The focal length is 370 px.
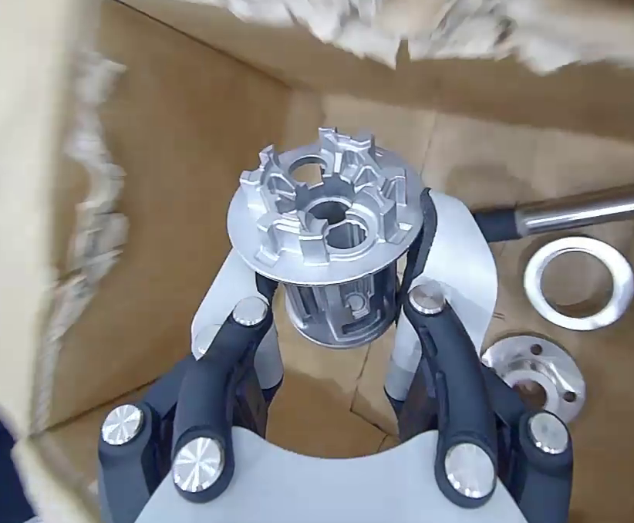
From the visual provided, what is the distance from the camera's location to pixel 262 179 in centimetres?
26.6

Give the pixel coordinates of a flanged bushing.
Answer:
[533,369]

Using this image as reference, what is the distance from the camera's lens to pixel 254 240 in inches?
10.26

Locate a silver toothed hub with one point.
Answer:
(328,215)

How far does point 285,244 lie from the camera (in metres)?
0.256

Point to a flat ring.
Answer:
[579, 283]

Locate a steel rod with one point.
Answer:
(618, 204)

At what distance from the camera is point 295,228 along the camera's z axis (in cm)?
25.3
